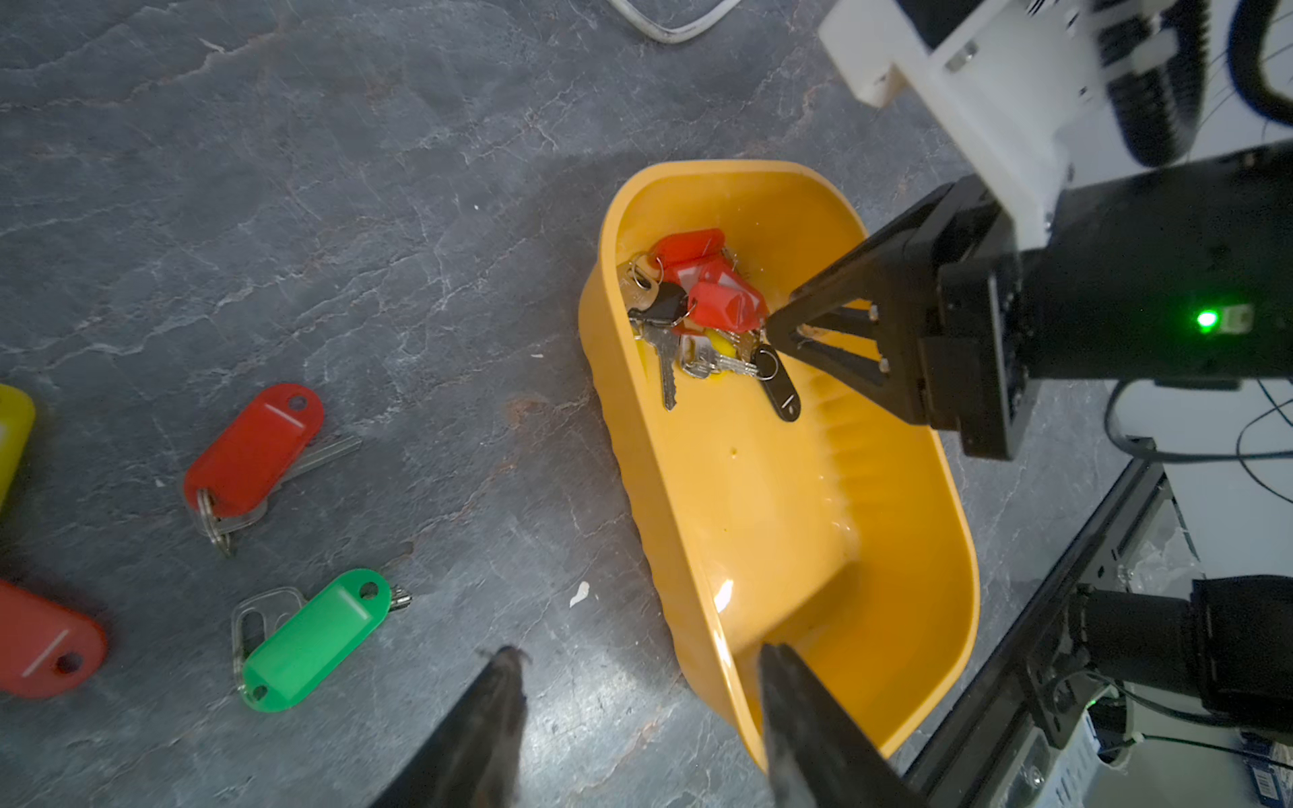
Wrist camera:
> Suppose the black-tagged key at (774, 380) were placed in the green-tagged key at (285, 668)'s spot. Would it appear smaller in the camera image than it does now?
no
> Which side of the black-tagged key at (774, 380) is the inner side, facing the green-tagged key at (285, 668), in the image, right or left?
left
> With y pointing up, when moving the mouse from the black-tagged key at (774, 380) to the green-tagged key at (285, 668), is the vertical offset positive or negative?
negative
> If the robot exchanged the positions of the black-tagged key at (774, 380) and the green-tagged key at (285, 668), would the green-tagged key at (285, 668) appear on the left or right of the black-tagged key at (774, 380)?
right
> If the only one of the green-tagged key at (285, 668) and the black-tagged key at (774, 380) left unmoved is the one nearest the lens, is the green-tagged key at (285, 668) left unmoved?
yes
